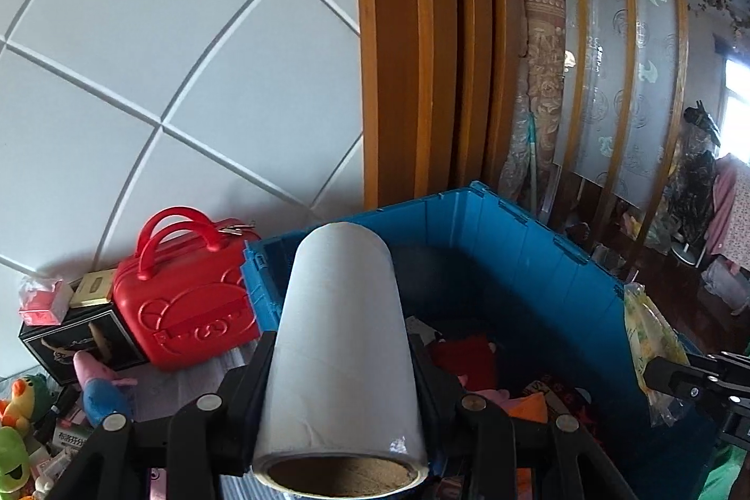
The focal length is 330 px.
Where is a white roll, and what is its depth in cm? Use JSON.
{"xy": [340, 431], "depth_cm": 6.5}
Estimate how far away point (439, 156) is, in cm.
74.5
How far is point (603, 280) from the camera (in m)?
0.323
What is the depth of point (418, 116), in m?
0.698
